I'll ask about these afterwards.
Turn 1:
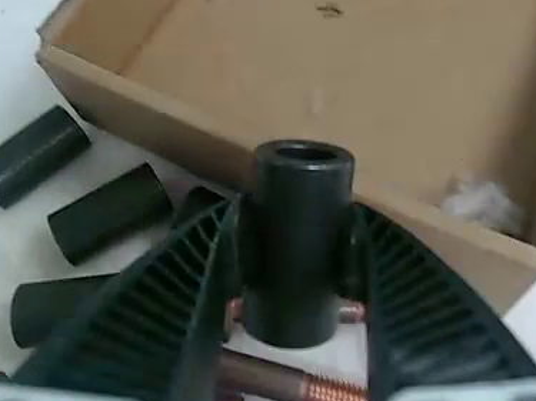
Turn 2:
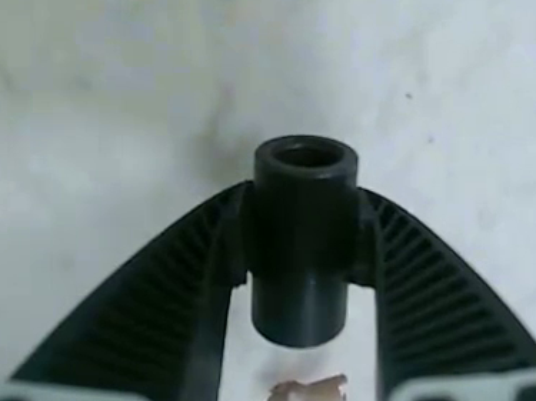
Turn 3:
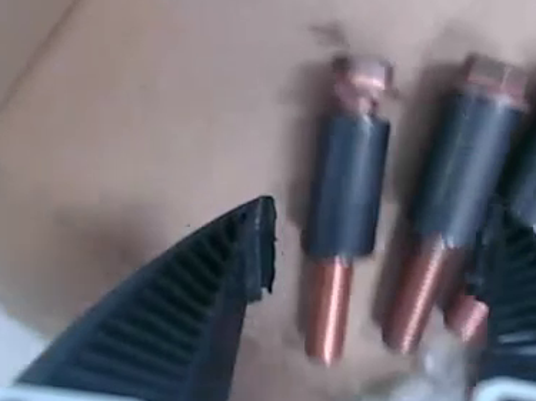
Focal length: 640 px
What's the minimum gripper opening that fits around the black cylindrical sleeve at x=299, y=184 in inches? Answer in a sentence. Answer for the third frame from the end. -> A gripper closing on the black cylindrical sleeve at x=299, y=184 needs an opening of about 0.8 inches.
